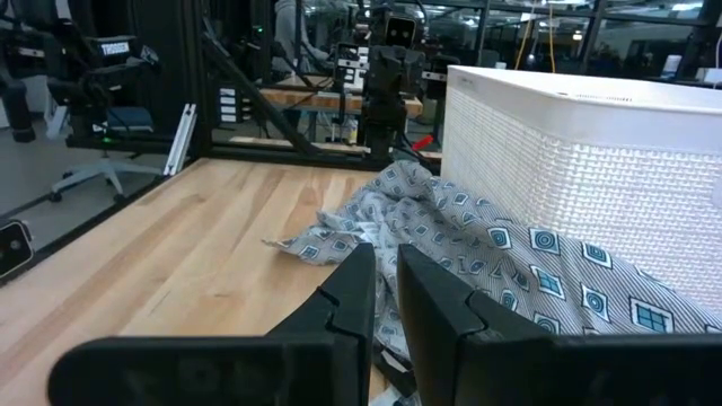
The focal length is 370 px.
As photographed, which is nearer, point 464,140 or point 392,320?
point 392,320

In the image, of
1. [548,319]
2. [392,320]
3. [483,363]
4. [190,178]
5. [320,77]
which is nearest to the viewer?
[483,363]

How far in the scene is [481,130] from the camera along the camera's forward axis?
1.176 feet

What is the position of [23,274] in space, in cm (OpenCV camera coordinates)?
(-34.2, 7.3, 36.9)

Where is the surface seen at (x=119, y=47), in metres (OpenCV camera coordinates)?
(-0.529, -0.340, 0.800)

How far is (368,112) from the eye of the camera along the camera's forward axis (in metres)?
0.700

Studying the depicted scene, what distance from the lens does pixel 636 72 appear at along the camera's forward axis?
3.923m

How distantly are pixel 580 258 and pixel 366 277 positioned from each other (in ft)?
0.638

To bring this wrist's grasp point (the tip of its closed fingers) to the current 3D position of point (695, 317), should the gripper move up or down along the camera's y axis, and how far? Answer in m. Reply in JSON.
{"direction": "down", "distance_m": 0.041}

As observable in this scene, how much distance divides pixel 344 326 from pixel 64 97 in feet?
2.931

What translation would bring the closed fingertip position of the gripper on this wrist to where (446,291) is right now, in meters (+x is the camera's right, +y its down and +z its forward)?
(0.007, 0.000, -0.034)

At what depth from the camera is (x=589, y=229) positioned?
0.234m

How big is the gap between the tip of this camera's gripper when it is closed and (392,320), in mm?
228

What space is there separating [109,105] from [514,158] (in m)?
0.824

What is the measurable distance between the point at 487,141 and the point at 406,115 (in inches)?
15.52

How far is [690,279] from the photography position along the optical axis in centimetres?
24.8

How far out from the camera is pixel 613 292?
208 mm

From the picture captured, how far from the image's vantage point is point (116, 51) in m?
0.796

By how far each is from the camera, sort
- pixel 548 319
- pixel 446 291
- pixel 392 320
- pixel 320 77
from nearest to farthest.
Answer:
pixel 446 291
pixel 548 319
pixel 392 320
pixel 320 77

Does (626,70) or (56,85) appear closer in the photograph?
(56,85)

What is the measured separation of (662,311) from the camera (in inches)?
7.59

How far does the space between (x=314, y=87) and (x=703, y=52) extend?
408.0cm

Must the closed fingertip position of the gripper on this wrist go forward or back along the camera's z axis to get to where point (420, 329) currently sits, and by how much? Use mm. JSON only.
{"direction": "back", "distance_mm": 25}

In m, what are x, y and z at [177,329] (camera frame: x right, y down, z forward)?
(-0.157, 0.110, 0.315)

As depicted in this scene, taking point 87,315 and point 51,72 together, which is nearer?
point 87,315

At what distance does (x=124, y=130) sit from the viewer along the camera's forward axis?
772 millimetres

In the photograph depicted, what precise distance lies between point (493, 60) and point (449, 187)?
4476 mm
